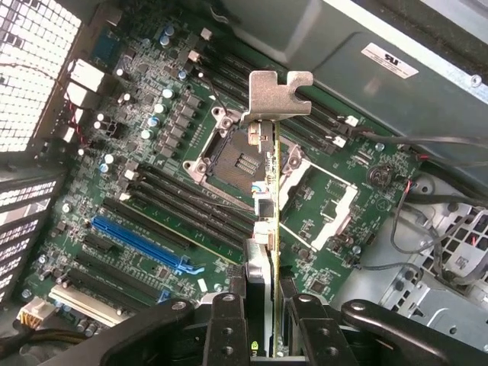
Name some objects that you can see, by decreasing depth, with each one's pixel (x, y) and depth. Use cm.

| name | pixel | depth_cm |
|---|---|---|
| black cable | [460, 184] | 30.0 |
| black cable | [412, 198] | 29.9 |
| black cable | [438, 247] | 28.8 |
| black cable | [46, 336] | 28.0 |
| green computer motherboard | [147, 166] | 27.6 |
| black cable | [452, 230] | 26.9 |
| black cable | [413, 267] | 25.3 |
| black cable | [477, 273] | 21.3 |

